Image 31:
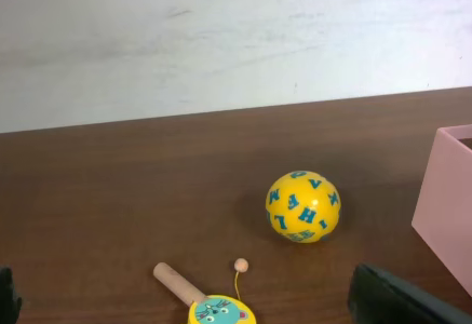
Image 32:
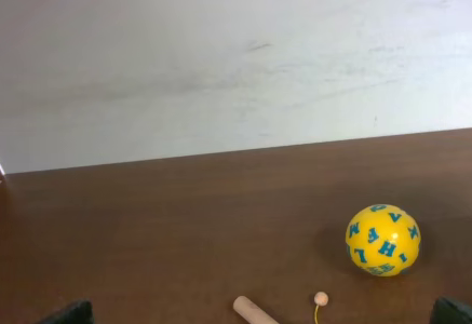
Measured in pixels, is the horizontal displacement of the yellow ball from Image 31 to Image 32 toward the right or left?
Right.
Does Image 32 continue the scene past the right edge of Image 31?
No.
